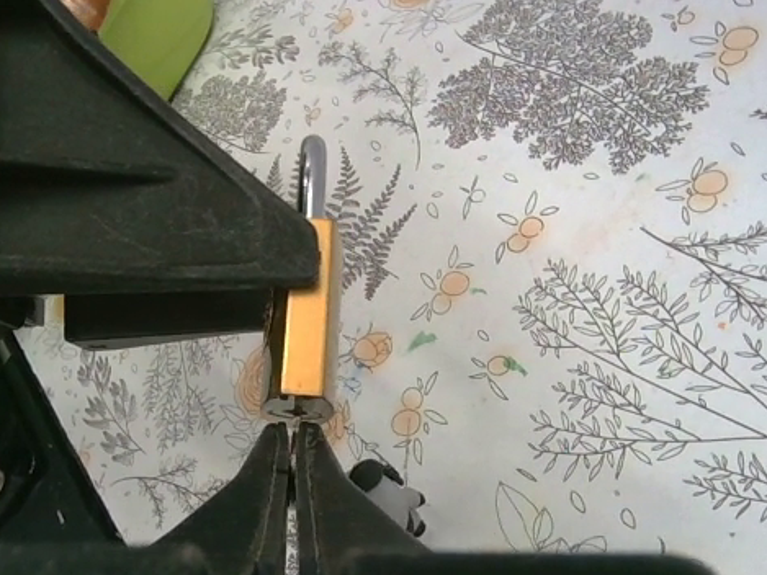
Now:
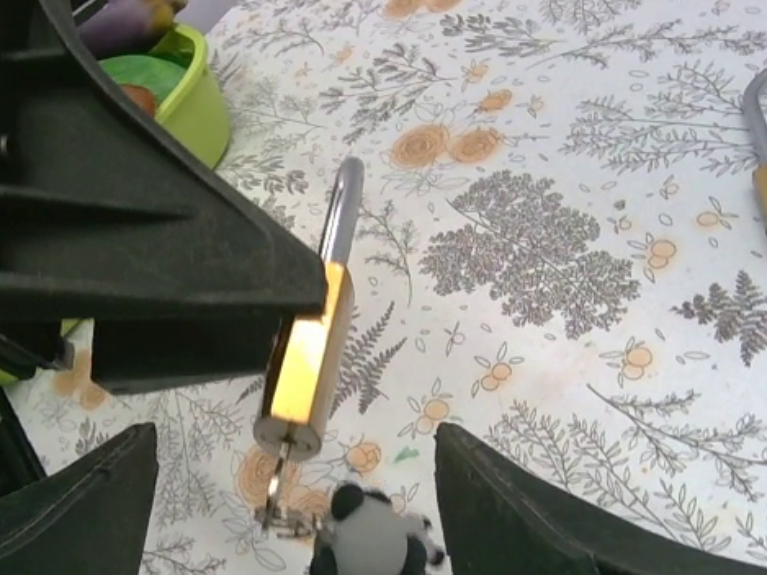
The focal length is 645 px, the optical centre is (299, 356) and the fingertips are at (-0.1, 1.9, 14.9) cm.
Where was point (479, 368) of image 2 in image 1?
[504, 227]
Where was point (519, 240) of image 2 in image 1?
[547, 65]
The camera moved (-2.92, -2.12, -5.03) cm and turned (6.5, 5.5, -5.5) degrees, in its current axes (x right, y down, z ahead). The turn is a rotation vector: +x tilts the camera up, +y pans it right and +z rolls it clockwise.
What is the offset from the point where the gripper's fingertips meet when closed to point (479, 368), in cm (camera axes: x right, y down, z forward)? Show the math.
In image 1: (504, 227)
Lens distortion: small
With the camera's turn undone = (504, 227) rotated by (-6.5, -5.5, 5.5) degrees = (443, 320)
Disparity in y = 320 - 368 = -48 px
Pixels from centre = 320 - 356 = -36 px
Depth = (focal length * move down - pixels from centre * move ahead) / disparity = (645 * (-2.12) - (-36) * (-5.03)) / (-48) = (-1367.4 - 181.08) / (-48) = -1548.48 / (-48) = 32.3 cm
Right of the camera = (x - centre x) * depth / focal length = (479 - 299) * 32.3 / 645 = 9.0 cm
Down from the camera = (y - centre y) * depth / focal length = (368 - 356) * 32.3 / 645 = 0.6 cm
Offset = (right, down, depth) - fingertips = (9.0, 0.6, 32.3) - (-0.1, 1.9, 14.9) = (9.1, -1.3, 17.4) cm
Between the fingers? no
